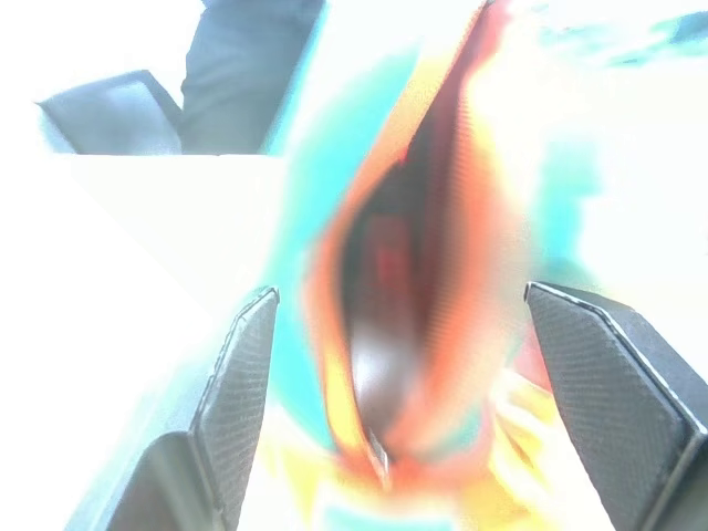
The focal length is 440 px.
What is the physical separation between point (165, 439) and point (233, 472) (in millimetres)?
20

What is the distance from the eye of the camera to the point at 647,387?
0.207ft

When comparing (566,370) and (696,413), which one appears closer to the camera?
(696,413)

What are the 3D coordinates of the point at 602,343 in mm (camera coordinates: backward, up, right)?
(-74, -13, 43)

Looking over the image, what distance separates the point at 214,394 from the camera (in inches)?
2.55

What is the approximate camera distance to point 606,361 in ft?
0.238

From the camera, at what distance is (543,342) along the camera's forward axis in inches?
3.88

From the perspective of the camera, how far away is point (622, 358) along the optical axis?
6.9 cm

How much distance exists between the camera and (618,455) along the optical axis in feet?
0.234

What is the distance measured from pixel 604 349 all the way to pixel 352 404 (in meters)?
0.076

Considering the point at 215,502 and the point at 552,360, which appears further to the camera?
the point at 552,360

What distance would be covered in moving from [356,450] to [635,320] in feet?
0.299

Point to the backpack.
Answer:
(387, 277)

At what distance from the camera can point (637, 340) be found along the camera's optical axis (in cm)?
7.0

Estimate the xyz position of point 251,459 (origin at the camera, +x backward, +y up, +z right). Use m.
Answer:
(-0.081, -0.036, -0.019)

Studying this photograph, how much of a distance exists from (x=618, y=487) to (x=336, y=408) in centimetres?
7.6

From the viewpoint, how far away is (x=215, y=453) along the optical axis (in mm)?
64

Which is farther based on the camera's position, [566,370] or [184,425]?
[566,370]
